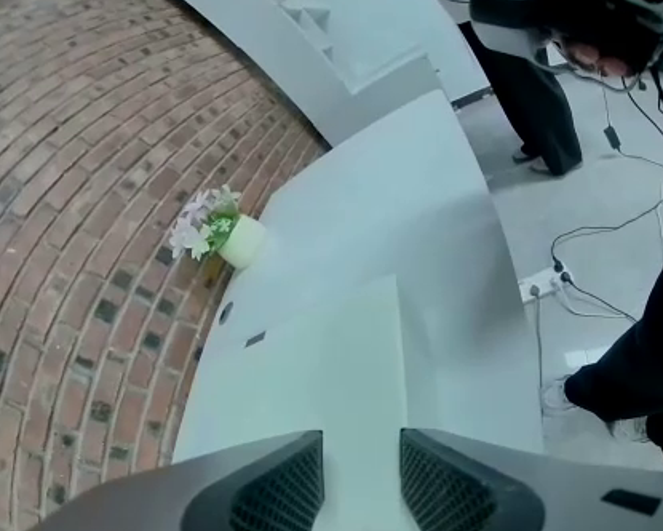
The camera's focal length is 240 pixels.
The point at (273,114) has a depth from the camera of 42 inches.
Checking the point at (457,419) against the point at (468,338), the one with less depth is the point at (457,419).
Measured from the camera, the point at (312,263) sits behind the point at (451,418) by 10 inches.
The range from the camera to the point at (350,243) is 13 inches.
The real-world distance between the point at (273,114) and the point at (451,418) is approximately 51 inches.
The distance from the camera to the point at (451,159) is 12 inches.
